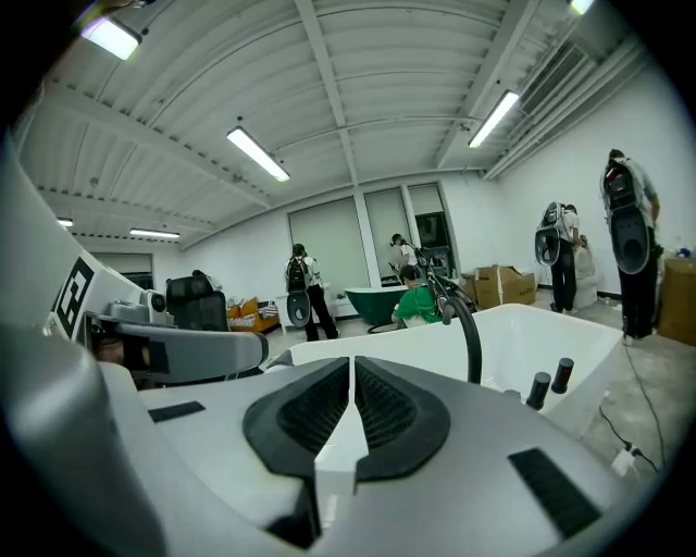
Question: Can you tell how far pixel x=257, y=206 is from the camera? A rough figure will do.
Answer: 3.4 m.

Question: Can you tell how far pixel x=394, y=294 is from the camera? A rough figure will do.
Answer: 2.6 m.

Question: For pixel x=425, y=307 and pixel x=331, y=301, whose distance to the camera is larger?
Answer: Pixel x=331, y=301.

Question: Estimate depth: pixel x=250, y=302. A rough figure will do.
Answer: 3.4 m.

